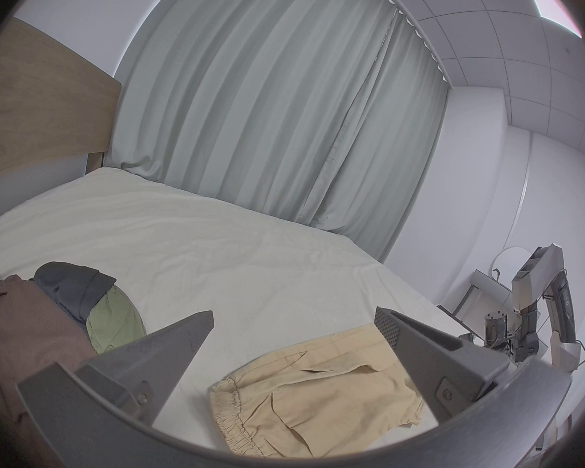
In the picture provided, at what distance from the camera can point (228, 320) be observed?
309 millimetres

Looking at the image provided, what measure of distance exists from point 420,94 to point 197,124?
2.121 meters

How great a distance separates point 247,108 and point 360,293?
45.07 inches

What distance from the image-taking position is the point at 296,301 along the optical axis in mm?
459

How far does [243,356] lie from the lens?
0.253m

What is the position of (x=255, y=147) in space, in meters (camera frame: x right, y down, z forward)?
(-0.234, -0.540, 0.996)

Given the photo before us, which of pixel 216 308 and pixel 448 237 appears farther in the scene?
pixel 448 237

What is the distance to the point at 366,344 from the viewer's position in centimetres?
38.3

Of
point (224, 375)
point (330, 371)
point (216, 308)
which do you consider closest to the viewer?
point (224, 375)

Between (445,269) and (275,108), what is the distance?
91.11 inches

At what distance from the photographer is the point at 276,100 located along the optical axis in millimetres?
895

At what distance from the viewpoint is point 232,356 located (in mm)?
245

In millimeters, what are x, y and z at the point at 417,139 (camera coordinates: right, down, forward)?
(1372, -1008, 1480)

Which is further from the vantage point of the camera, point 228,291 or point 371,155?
point 371,155

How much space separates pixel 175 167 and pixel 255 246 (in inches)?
28.58

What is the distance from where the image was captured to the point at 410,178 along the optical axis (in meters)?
1.663

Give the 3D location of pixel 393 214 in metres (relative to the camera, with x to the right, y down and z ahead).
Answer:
(1.154, -0.209, 1.800)

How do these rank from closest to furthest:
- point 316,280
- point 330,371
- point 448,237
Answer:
point 330,371 < point 316,280 < point 448,237

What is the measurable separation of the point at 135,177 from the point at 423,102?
260.6cm

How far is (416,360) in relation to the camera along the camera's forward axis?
2.13 inches

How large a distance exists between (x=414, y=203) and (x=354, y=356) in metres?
2.101

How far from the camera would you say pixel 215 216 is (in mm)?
762

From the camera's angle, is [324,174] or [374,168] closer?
[324,174]
